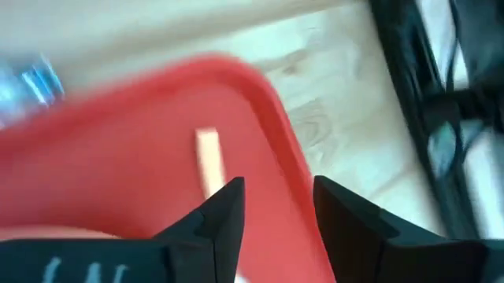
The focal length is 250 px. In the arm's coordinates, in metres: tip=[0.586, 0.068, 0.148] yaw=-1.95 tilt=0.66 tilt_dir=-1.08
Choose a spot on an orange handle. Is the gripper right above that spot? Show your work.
Orange handle: at (209, 160)
Spot straight below the gripper: (198, 179)
Gap right in the picture ≈ 0.009 m
Gap up in the picture ≈ 0.016 m
Picture right, in the arm's axes = (cos(yaw), sin(yaw)) = (cos(-1.95), sin(-1.95)) = (-0.370, -0.929)
Picture up, in the arm's axes = (-sin(yaw), cos(yaw)) = (0.929, -0.370)
Move = gap right × picture right + gap up × picture up = 0.009 × (-0.370, -0.929) + 0.016 × (0.929, -0.370) = (0.012, -0.014) m
New position = tip + move = (0.586, 0.068) + (0.012, -0.014) = (0.598, 0.054) m
Distance to move = √(0.012² + (-0.014)²) = 0.018 m
Lined up (within 0.02 m)? 0.018 < 0.02, so yes
